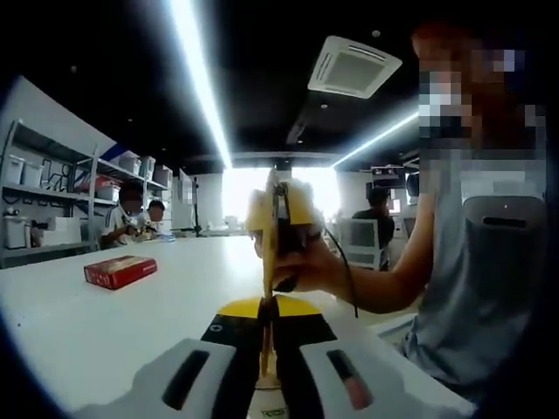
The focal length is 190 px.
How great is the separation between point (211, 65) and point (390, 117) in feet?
10.493

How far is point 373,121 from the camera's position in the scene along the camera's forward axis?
3.003 meters

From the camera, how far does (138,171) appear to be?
276.4 centimetres

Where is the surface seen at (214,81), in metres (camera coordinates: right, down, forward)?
(-0.873, -1.852, 2.035)

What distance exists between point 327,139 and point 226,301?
4.312 meters

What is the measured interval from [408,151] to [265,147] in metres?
3.898

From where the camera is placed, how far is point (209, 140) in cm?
381.3

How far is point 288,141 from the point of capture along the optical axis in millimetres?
4169

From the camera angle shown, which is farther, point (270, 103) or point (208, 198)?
point (208, 198)

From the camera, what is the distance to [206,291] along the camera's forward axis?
0.412 m

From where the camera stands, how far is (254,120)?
10.679 feet

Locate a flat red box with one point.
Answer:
[120, 273]

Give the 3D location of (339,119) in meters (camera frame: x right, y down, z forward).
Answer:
(1.218, -1.792, 3.090)

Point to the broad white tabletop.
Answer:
(106,324)

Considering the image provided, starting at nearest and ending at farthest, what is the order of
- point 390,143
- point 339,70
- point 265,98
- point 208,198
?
1. point 339,70
2. point 265,98
3. point 390,143
4. point 208,198

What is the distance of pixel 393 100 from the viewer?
86.68 inches

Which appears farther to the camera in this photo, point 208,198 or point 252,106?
point 208,198

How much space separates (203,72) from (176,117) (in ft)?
4.644

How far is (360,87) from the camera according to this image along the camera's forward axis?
1.818m

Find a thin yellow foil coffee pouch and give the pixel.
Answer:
[267,262]
